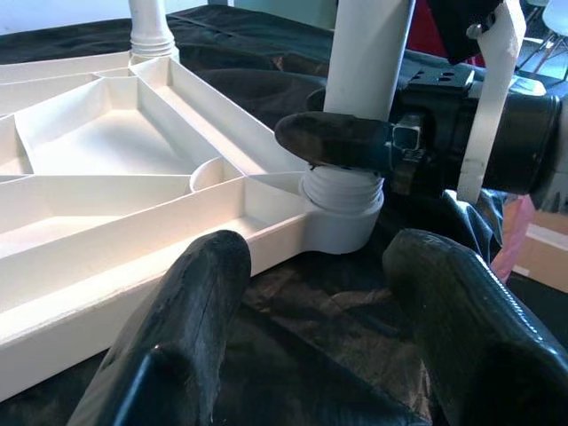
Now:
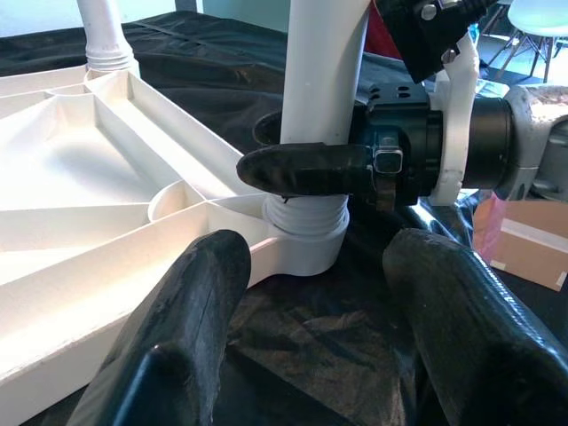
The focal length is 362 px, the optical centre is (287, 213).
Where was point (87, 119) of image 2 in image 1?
[130, 101]
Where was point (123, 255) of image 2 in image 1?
[166, 221]
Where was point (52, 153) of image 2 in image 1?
[97, 130]
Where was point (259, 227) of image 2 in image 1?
[295, 202]
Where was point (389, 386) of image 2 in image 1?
[417, 358]
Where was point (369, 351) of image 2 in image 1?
[397, 325]
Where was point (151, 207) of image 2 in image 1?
[192, 179]
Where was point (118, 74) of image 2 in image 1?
[160, 59]
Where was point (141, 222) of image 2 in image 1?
[183, 192]
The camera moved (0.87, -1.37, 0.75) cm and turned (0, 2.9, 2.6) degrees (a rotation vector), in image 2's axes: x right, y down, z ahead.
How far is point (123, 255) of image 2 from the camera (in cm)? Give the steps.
Same point in image 1: (166, 221)
Lens distortion: small
Without the rotation = (166, 221) rotated by (0, -2.9, -2.6) degrees = (146, 227)
Shift in y = 227 − 255 = -28 px
Pixels from centre = 227 − 213 = 14 px
Depth = (focal length × move down − pixels from centre × move ahead) / shift = (362 × (-1.37) − 14 × 0.75) / (-28) = (-495.94 − 10.5) / (-28) = -506.44 / (-28) = 18.1 cm
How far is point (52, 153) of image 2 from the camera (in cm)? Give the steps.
Same point in image 1: (97, 130)
Lens distortion: small
Without the rotation = (97, 130) rotated by (0, -2.9, -2.6) degrees = (69, 137)
Shift in x = 69 − 52 = 17 px
Pixels from centre = 69 − 287 = -218 px
Depth = (focal length × move right − pixels from centre × move ahead) / shift = (362 × 0.87 − (-218) × 0.75) / 17 = (314.94 − (-163.5)) / 17 = 478.44 / 17 = 28.1 cm
